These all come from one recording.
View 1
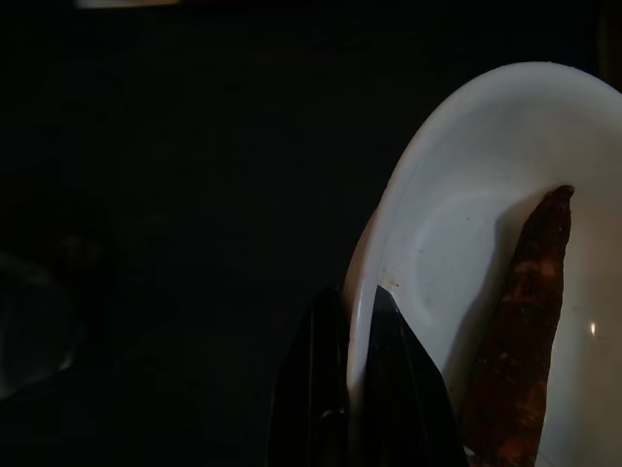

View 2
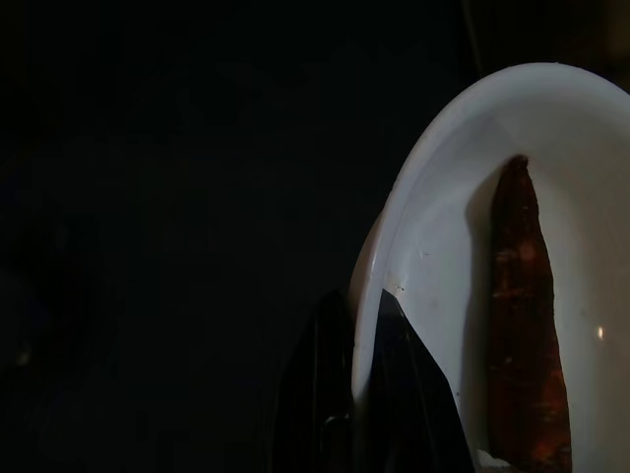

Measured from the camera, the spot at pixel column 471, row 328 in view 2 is 12.9 cm away.
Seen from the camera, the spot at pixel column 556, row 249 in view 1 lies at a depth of 13.0 cm.
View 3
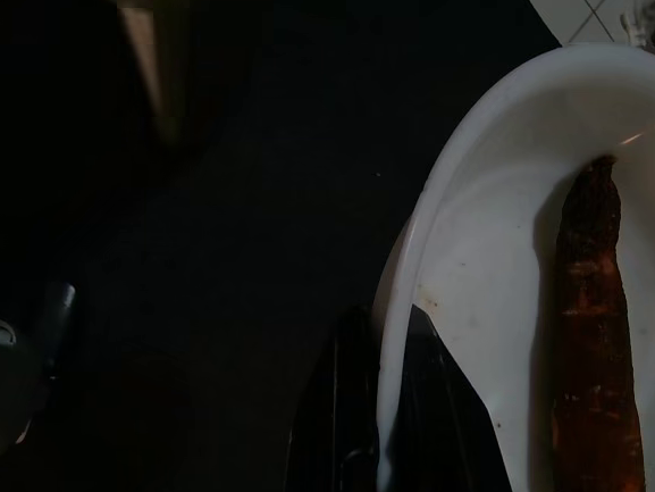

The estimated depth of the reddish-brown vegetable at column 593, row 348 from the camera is 12.1 cm.
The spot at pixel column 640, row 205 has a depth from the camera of 14.0 cm.
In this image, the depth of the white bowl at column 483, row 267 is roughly 12.7 cm.
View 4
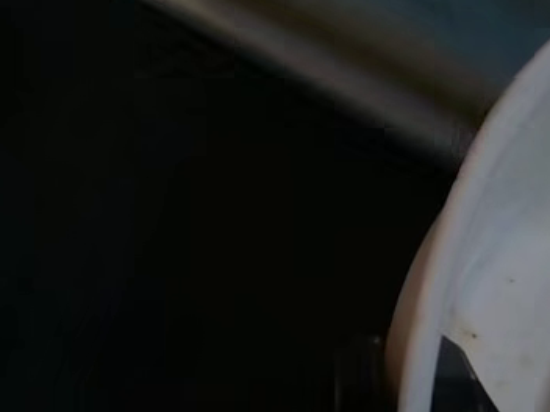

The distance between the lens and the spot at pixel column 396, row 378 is 7.4 cm.
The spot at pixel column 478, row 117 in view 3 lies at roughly 7.9 cm from the camera.
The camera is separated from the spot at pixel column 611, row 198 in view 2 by 13.5 cm.
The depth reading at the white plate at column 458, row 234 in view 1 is 12.8 cm.
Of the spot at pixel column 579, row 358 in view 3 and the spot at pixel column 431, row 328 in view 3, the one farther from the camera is the spot at pixel column 579, row 358 in view 3.
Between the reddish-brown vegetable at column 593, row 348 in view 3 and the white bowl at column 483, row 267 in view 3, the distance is 3.5 cm.
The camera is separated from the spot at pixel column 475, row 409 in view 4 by 7.3 cm.
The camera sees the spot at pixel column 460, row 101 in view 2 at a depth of 9.0 cm.
